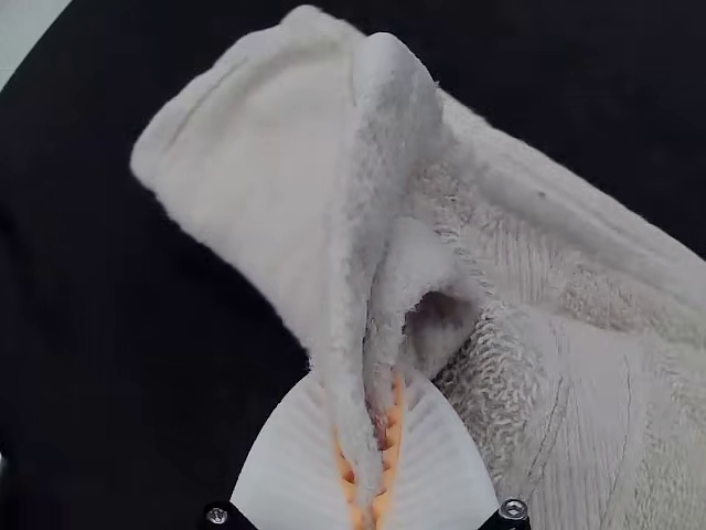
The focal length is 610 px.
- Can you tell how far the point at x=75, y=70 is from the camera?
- Roughly 34.6 centimeters from the viewpoint.
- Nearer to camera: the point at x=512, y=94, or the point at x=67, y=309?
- The point at x=512, y=94 is closer to the camera.
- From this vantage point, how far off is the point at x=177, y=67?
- About 29.5 centimeters.
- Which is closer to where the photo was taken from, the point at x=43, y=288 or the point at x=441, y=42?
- It's the point at x=441, y=42.
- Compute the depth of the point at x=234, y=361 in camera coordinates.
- Estimated at 22.4 centimeters.
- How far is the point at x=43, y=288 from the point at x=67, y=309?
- Around 2.8 centimeters.
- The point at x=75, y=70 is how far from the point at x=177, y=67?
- Around 11.1 centimeters.
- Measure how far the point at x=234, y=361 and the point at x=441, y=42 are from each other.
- Straight line: 15.5 centimeters.
